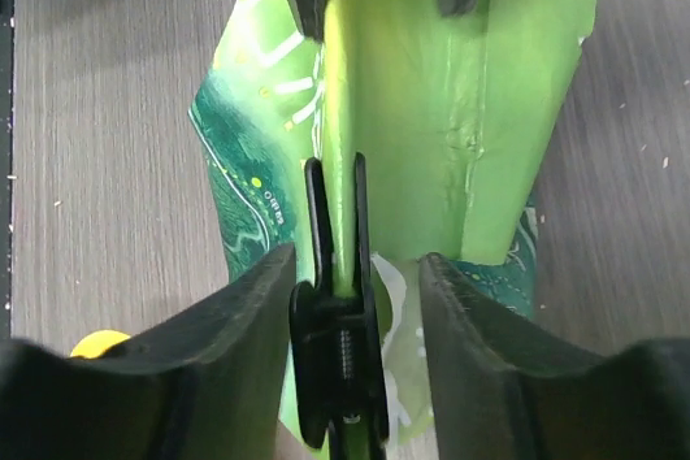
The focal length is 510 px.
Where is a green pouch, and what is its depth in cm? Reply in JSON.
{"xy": [448, 102], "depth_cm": 16.3}
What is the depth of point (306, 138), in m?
0.179
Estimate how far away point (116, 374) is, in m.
0.045
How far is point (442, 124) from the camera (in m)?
0.163
